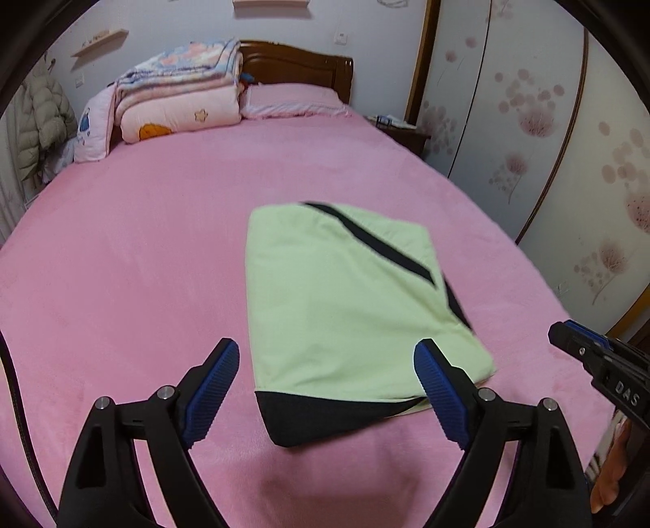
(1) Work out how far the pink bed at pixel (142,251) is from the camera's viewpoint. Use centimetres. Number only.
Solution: 32.3
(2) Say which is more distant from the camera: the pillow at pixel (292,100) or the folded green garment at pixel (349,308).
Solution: pillow
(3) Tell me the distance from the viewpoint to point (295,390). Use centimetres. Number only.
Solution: 20.4
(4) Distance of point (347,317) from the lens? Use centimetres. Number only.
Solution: 26.2
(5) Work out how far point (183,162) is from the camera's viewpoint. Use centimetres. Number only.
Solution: 59.0
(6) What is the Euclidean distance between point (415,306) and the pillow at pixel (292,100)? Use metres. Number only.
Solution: 1.291
